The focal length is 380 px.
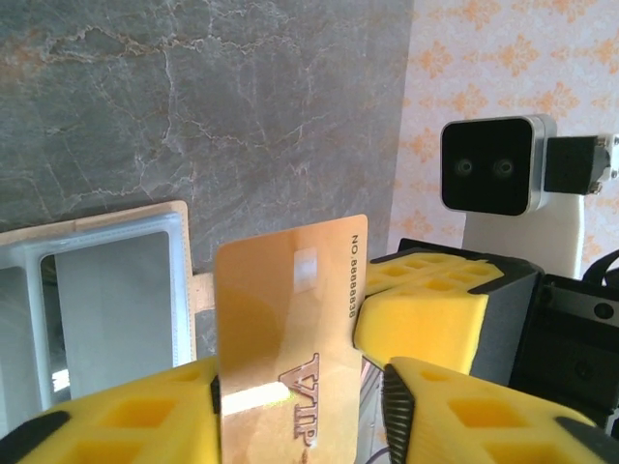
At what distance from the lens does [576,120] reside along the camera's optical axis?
0.55 m

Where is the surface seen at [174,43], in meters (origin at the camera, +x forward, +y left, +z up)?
(0.168, 0.058, 0.084)

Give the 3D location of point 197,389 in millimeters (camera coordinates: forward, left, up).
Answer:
(72, 20, -30)

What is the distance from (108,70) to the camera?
5.59 inches

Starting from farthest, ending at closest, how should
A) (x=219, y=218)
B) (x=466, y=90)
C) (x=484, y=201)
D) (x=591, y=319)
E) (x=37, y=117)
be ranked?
(x=466, y=90) → (x=219, y=218) → (x=484, y=201) → (x=591, y=319) → (x=37, y=117)

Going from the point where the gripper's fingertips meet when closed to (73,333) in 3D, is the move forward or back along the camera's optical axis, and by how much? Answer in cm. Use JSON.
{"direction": "forward", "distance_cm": 4.0}

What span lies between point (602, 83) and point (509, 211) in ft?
1.77

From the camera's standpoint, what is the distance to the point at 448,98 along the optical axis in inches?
24.46

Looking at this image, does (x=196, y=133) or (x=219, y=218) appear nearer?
(x=196, y=133)

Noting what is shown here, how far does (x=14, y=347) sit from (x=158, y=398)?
8.1cm

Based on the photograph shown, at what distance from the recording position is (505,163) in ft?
0.52

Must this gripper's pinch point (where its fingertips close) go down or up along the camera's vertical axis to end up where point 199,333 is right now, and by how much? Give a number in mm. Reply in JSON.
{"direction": "down", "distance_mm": 22}

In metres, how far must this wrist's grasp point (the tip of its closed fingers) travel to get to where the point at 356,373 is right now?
0.03

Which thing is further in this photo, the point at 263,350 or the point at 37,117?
the point at 37,117

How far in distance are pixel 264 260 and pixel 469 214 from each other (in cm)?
13.6

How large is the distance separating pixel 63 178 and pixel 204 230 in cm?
8.2

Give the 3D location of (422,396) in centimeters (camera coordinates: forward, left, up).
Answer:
(6.9, -2.1, -3.0)

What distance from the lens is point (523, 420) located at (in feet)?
0.20

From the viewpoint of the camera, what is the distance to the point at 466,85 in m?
0.61

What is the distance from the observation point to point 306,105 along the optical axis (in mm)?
295

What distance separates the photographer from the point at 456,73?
61.3 cm

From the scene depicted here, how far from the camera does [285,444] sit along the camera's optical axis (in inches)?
3.65

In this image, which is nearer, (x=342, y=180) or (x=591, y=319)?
(x=591, y=319)

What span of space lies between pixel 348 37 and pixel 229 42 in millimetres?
190

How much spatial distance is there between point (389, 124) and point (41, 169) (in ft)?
1.57

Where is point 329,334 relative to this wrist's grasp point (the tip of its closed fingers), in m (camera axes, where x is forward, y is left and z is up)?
(0.007, -0.005, 0.008)

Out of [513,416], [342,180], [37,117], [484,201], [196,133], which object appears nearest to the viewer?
[513,416]
